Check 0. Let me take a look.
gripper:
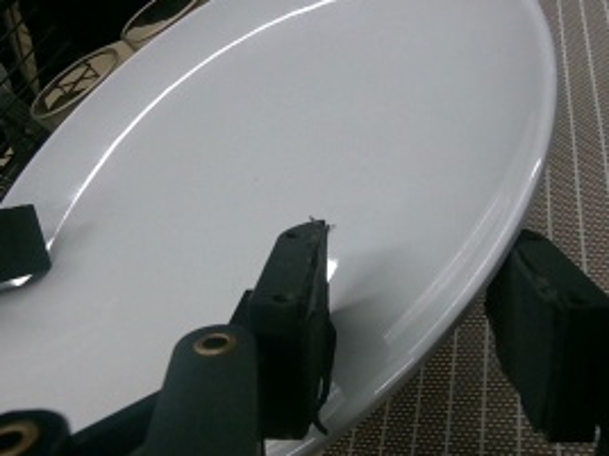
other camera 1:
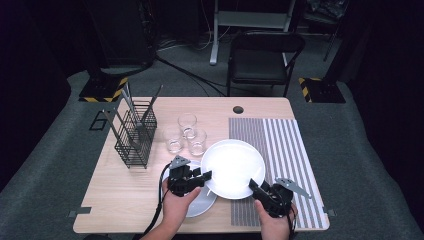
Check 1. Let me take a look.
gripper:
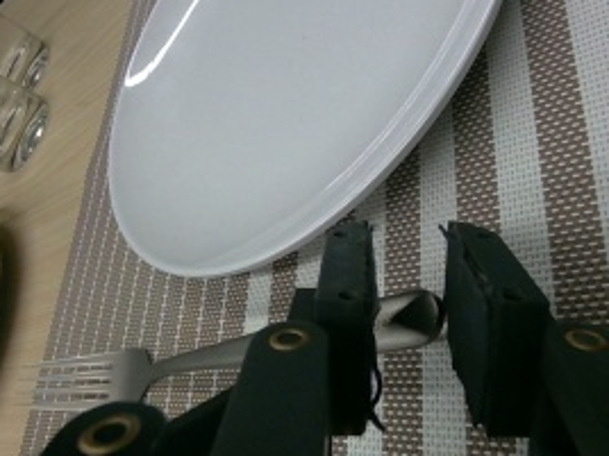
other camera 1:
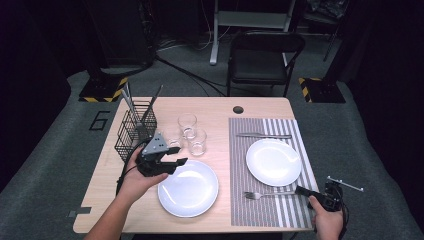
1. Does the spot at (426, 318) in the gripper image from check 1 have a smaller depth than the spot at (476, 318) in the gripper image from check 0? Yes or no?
Yes.
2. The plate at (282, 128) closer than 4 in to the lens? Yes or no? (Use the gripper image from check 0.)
No.
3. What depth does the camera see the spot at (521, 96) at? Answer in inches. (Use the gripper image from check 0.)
4.1 in.
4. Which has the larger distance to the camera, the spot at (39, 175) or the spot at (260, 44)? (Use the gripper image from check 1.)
The spot at (39, 175).
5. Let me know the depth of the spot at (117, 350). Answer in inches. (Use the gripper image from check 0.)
5.8 in.
